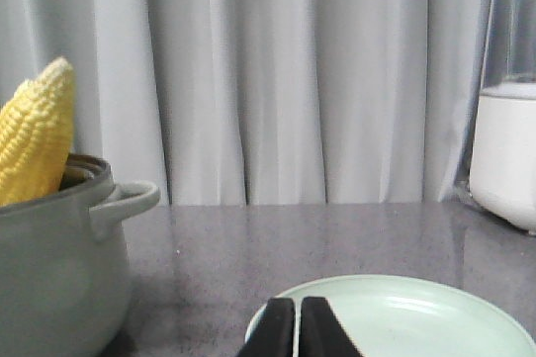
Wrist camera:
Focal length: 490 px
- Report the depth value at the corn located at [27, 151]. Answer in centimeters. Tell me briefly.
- Approximately 28.8cm.
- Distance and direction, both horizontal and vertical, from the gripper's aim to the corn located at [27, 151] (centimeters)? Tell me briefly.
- 15.7cm to the left and 0.0cm up in the gripper frame.
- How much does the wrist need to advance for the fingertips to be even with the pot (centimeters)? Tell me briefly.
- Something like 16.7cm.
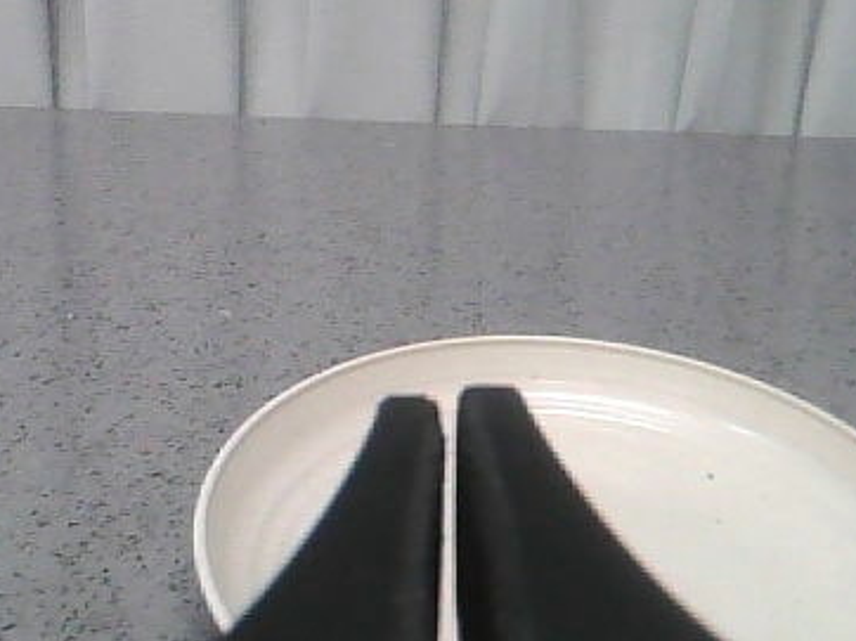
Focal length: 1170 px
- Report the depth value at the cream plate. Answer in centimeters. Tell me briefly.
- Approximately 33.1cm.
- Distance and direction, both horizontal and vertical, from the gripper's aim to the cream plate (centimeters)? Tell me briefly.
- 9.7cm to the right and 14.2cm down in the gripper frame.
